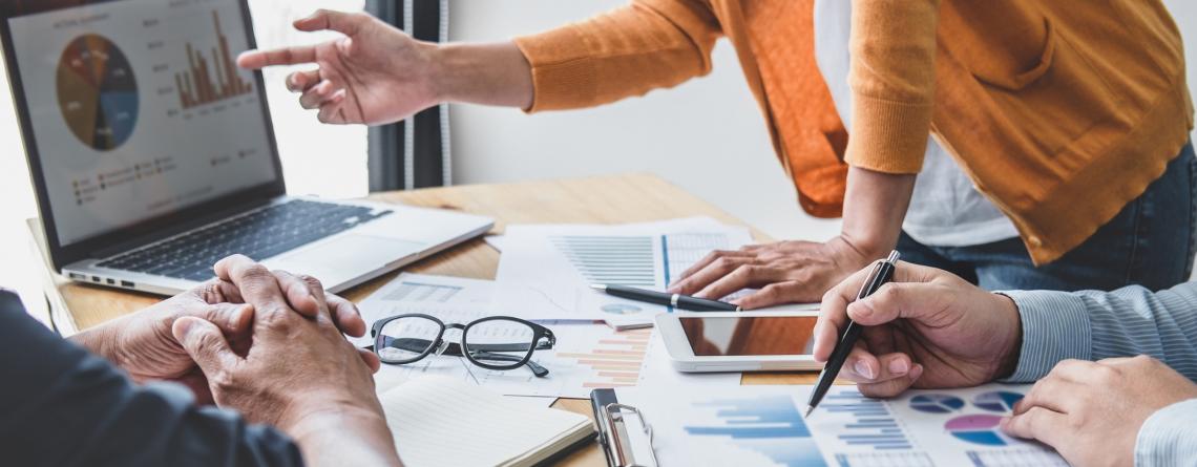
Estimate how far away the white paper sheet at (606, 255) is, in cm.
120.3
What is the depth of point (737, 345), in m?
0.890
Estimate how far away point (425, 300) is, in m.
1.078
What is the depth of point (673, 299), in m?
1.033
